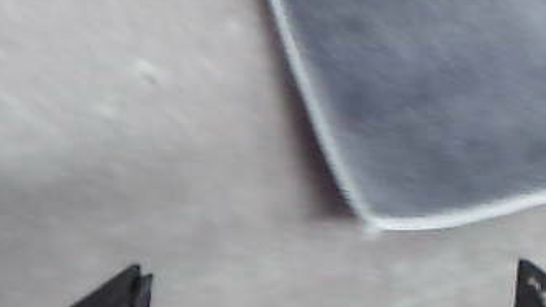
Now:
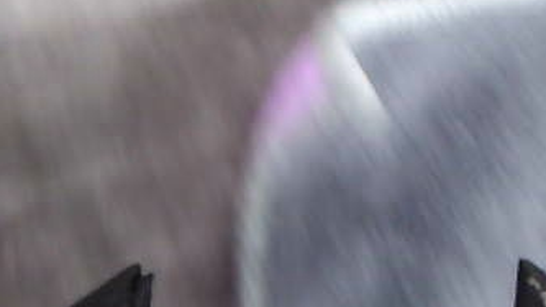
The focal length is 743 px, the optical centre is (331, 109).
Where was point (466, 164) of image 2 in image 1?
out of view
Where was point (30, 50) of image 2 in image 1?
out of view
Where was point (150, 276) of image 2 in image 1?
on the gripper
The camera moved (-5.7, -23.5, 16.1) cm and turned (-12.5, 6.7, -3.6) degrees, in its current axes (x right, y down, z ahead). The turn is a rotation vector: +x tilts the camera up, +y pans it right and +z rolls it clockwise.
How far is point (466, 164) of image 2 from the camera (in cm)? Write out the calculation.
In image 1: out of view, so can't triangulate
Depth by eye: about 17.3 cm
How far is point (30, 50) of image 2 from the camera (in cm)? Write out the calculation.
In image 1: out of view, so can't triangulate
Depth by eye: about 12.9 cm
